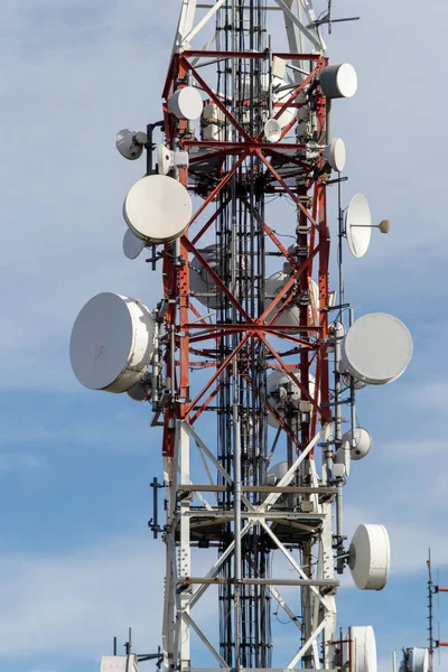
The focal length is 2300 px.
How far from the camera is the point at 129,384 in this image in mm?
61844

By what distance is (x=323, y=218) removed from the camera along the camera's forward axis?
209 ft

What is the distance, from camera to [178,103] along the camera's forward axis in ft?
204

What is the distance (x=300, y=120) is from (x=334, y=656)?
15069 mm

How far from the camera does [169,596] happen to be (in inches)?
2419

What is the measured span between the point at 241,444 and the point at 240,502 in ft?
13.6

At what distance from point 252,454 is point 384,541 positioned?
4.47 metres

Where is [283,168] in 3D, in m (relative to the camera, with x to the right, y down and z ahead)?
(1.69, -4.74, 65.19)

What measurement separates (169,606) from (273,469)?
962 centimetres

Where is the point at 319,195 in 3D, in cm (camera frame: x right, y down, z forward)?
(266, -390, 6391)

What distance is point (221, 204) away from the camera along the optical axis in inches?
2547

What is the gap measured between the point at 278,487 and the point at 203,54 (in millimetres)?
12171

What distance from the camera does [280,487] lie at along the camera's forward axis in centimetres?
6047

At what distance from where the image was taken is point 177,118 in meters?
63.0

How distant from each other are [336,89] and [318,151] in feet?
6.14

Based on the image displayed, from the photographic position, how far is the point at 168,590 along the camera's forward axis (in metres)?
61.6

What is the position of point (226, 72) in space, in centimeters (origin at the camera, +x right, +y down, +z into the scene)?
(8, -745, 6512)

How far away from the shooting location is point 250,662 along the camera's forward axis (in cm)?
6106
